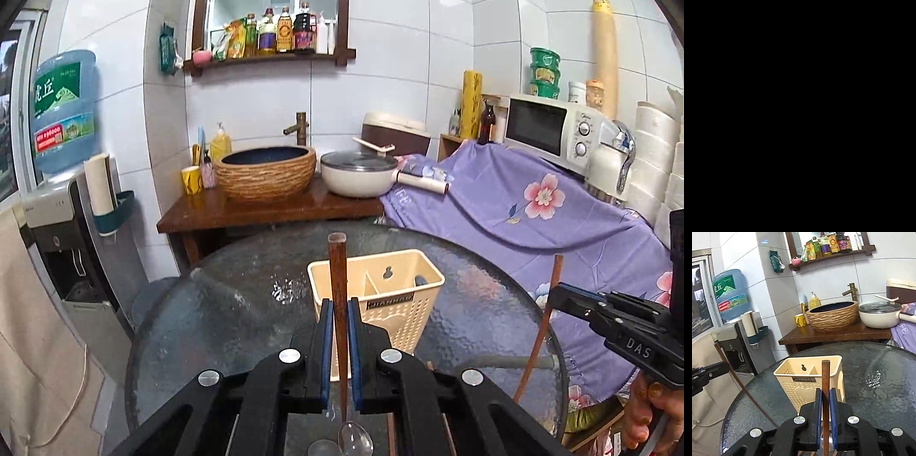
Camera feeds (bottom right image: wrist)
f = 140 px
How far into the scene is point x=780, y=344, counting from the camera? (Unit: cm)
110.4 centimetres

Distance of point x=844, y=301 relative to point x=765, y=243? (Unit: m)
0.873 metres

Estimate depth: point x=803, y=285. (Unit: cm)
130.1 centimetres

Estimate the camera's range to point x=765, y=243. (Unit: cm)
94.3 centimetres

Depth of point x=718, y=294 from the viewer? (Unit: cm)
91.1 centimetres

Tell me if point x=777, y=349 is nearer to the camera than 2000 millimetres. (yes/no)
yes

